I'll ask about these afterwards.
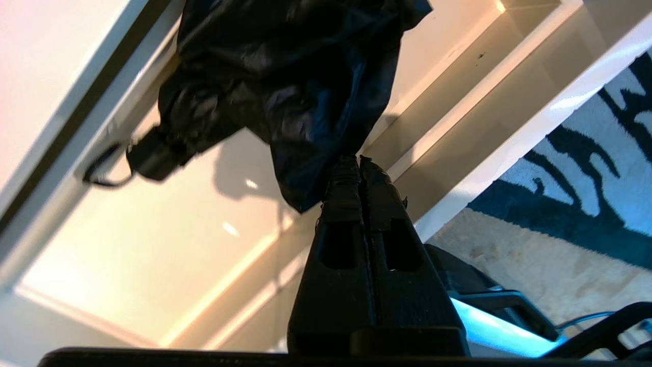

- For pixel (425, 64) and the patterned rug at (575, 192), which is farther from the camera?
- The patterned rug at (575, 192)
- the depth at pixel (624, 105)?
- 658 millimeters
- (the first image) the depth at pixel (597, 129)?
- 673 millimeters
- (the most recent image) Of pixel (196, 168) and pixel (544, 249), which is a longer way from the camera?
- Pixel (544, 249)
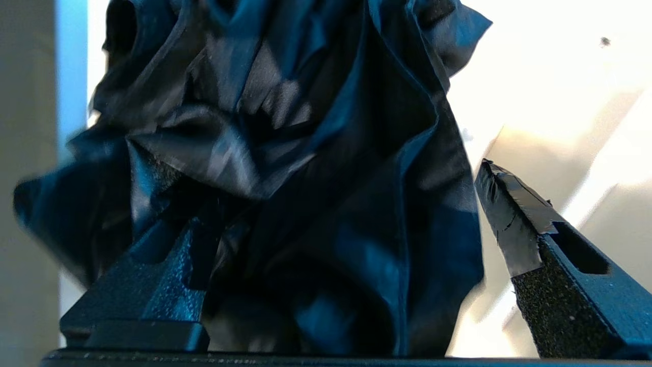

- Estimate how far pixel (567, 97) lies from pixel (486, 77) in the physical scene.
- 130 millimeters
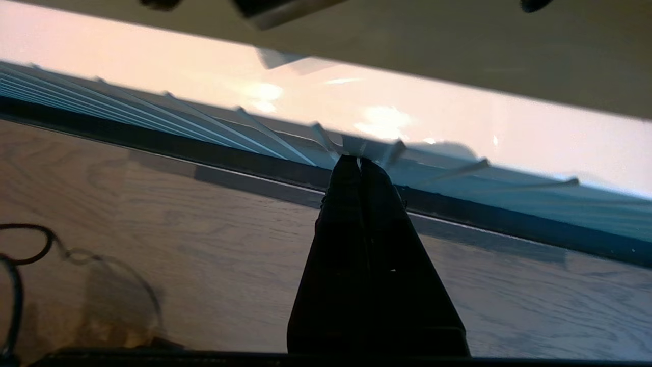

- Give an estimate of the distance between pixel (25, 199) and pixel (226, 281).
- 385 millimeters
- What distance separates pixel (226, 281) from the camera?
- 521 millimeters
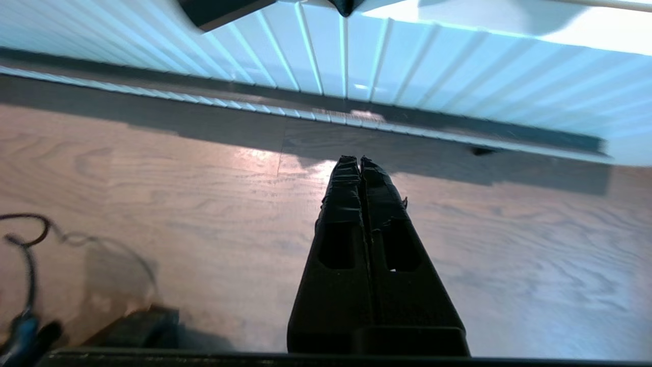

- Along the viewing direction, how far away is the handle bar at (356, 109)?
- 302 millimeters
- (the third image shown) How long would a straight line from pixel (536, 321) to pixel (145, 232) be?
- 619 millimeters
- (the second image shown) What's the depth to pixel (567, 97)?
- 481 millimeters
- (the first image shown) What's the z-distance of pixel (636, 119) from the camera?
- 671 millimeters
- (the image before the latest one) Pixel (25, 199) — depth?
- 560 millimeters
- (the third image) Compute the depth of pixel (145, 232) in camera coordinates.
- 538 millimeters
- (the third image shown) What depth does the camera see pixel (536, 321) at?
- 468 millimeters
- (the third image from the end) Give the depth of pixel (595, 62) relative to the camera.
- 461 millimeters
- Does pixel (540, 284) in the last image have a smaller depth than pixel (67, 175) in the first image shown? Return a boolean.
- False
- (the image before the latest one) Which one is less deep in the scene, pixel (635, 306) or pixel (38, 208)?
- Pixel (635, 306)
